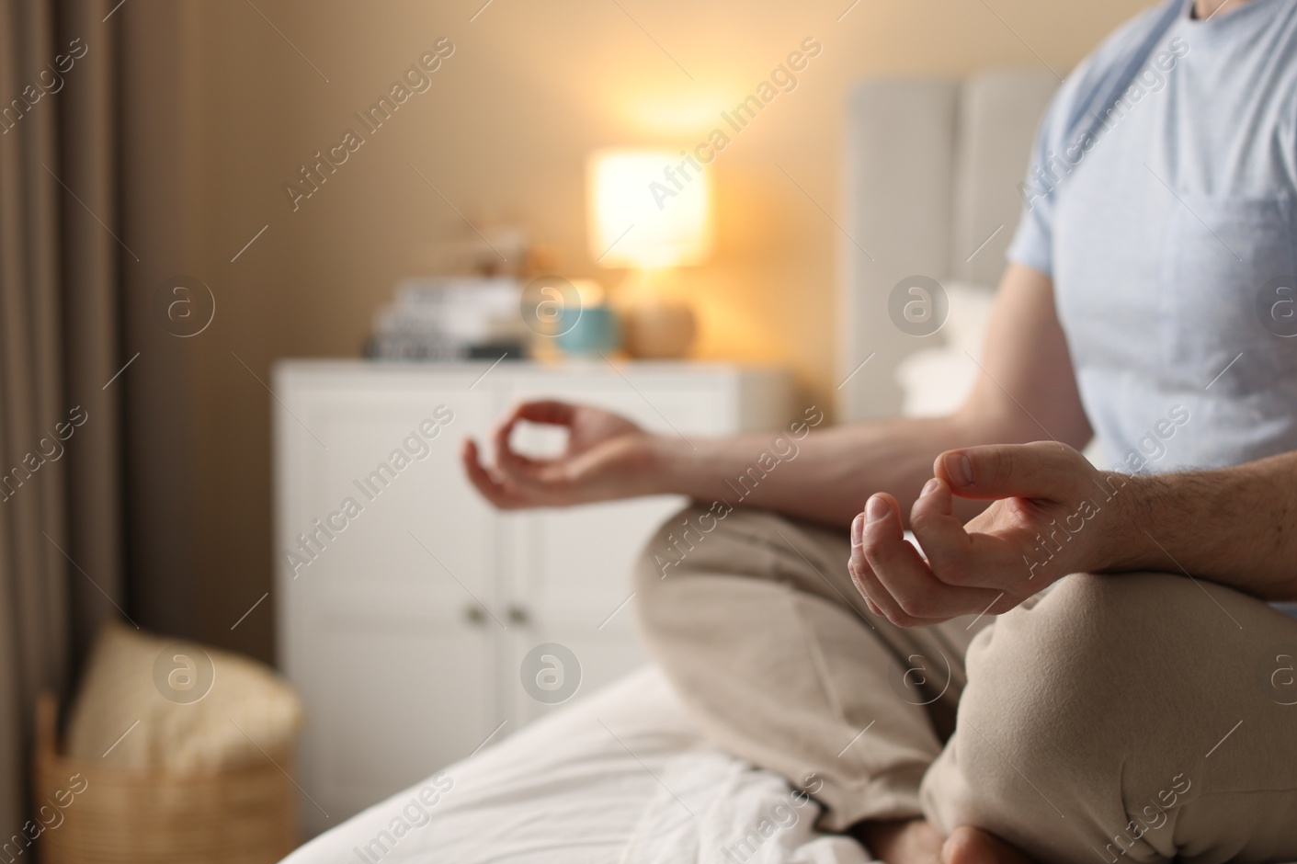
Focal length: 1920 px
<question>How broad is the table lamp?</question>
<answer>About 0.21 metres</answer>
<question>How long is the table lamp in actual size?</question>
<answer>About 0.37 metres</answer>
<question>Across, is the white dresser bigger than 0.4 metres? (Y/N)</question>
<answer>Y</answer>
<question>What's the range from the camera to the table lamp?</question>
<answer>About 3.41 metres</answer>
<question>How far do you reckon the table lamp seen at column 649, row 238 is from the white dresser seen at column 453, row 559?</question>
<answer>About 0.67 metres</answer>
